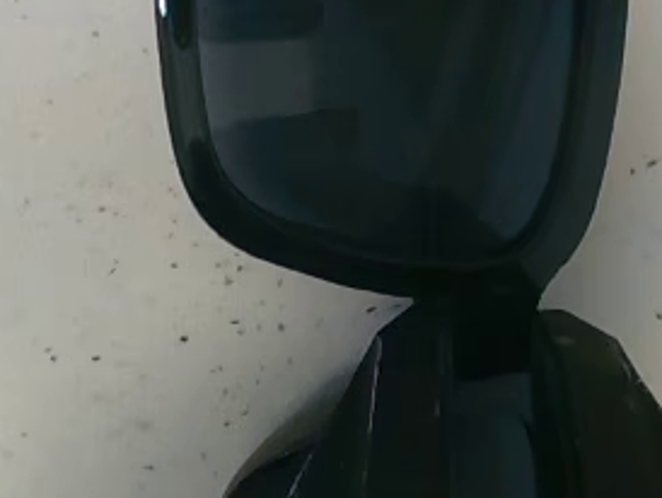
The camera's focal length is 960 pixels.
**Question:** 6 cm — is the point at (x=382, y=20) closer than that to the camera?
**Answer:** No.

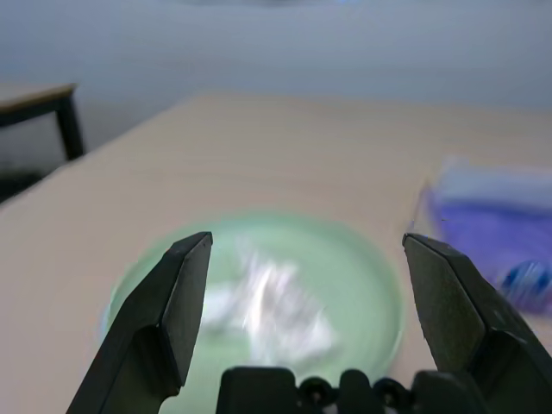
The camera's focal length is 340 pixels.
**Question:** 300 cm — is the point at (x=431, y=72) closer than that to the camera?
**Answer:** Yes.

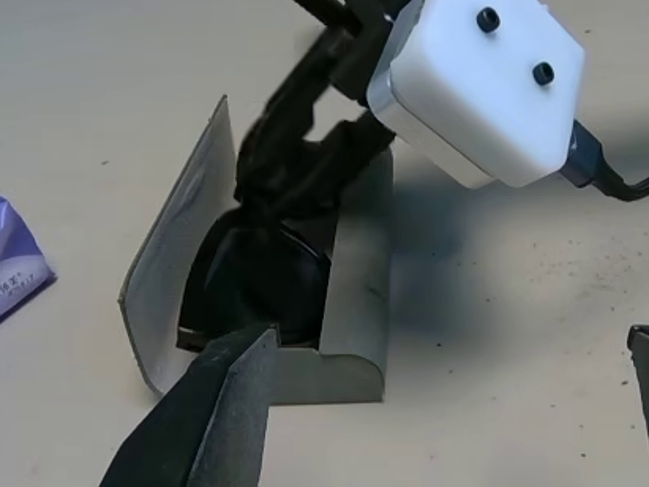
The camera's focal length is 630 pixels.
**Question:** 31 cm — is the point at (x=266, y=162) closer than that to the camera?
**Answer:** Yes.

